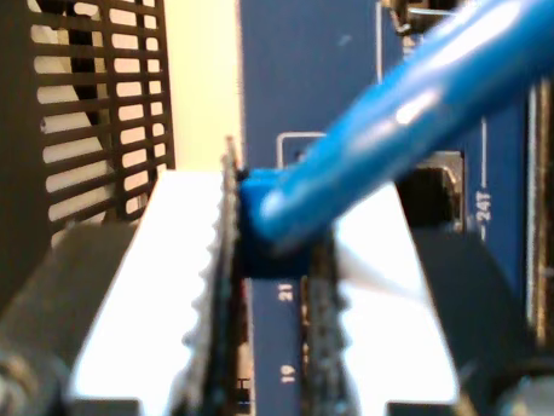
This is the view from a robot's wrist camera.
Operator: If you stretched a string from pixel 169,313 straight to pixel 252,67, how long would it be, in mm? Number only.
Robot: 54
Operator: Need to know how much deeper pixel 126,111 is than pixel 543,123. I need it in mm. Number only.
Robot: 366
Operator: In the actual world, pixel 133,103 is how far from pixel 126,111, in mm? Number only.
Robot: 14
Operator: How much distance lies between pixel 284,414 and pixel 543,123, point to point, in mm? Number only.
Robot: 65
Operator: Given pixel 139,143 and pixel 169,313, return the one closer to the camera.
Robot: pixel 169,313
